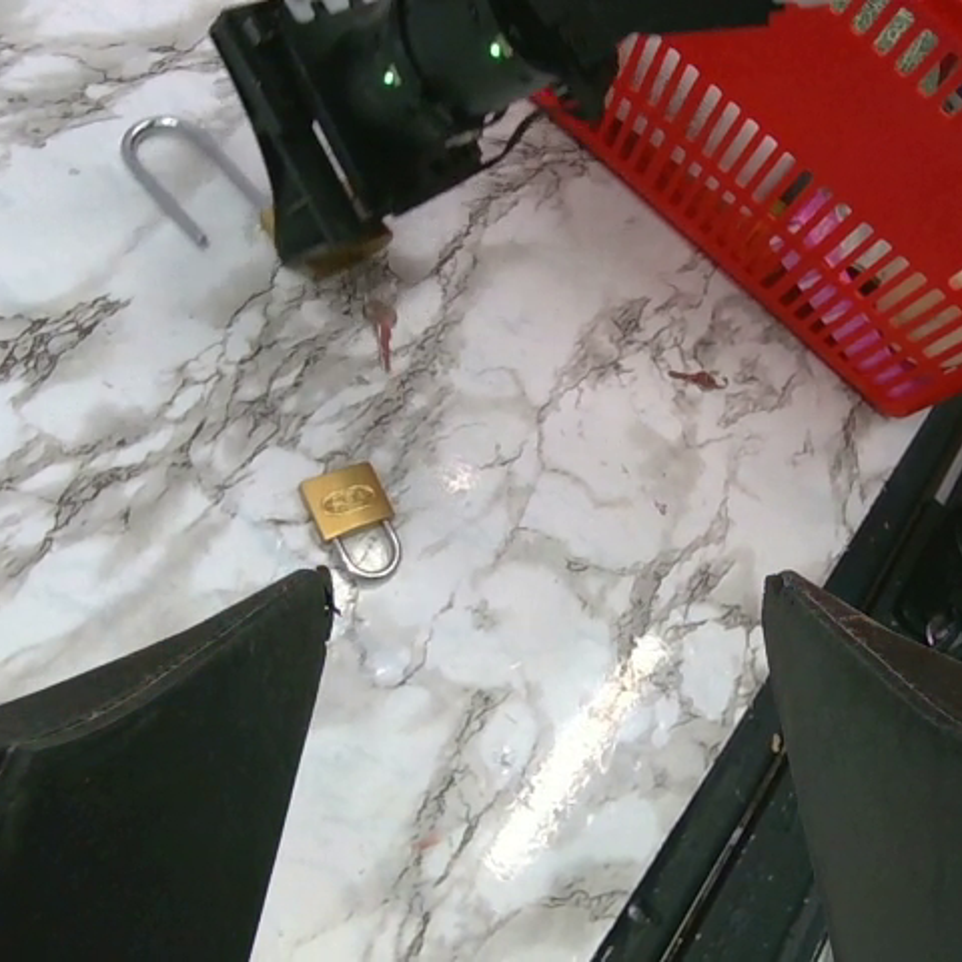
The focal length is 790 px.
- Is the width of the brass padlock at [347, 502] above 5 centimeters? Write 1 for yes and 0 for no.
- 0
- What would the brass padlock at [347, 502] measure tip to tip? Reply in plain English.
- Maybe 5.8 centimeters.
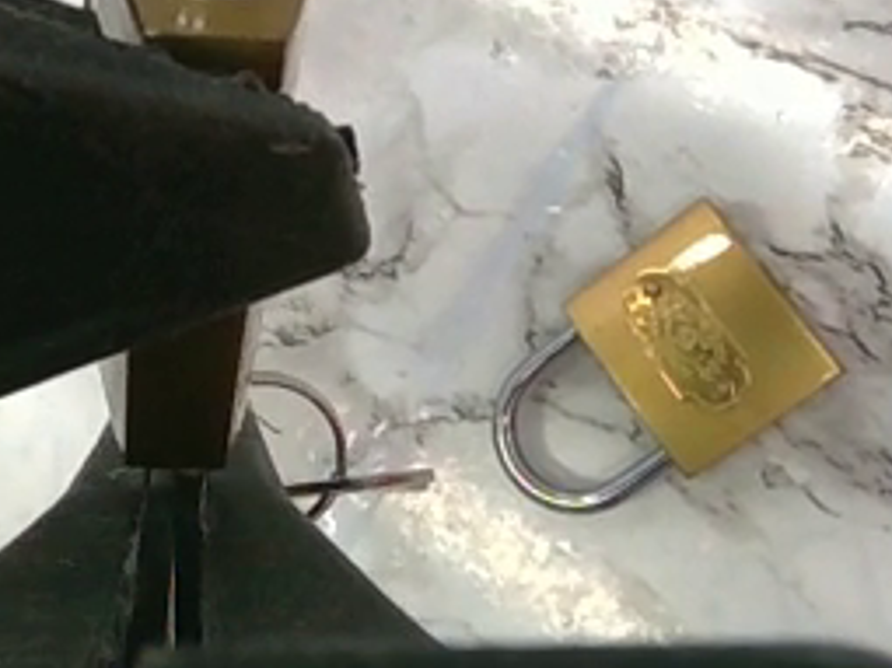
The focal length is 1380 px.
- Is the width of the small padlock above 7 centimeters? Write 1 for yes and 0 for no.
- 0
- What would the small padlock measure tip to tip? Reply in plain English.
- Maybe 5.7 centimeters.
